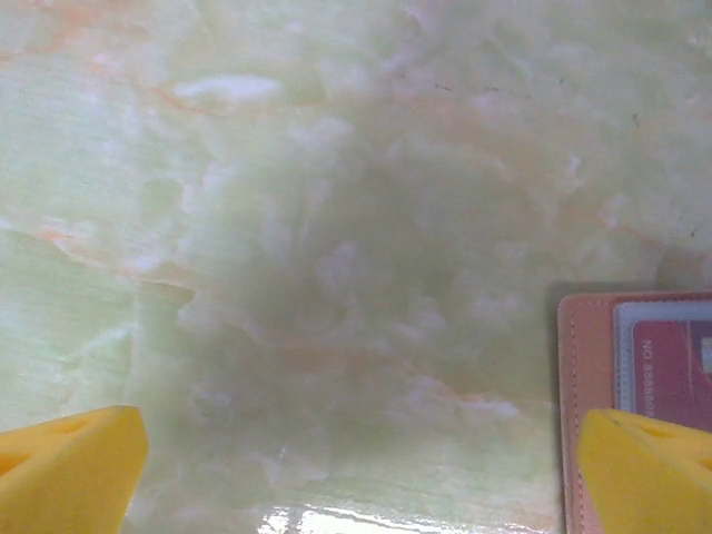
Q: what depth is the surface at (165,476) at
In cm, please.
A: The surface at (165,476) lies at roughly 12.0 centimeters from the camera.
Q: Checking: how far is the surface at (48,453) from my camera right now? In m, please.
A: The estimated depth of the surface at (48,453) from the camera is 0.068 meters.
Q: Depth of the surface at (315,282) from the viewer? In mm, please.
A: The camera is separated from the surface at (315,282) by 129 millimeters.
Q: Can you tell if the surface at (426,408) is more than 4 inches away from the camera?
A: yes
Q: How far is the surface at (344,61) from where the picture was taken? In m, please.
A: Seen from the camera, the surface at (344,61) lies at a depth of 0.135 meters.
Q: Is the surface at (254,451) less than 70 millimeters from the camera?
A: no
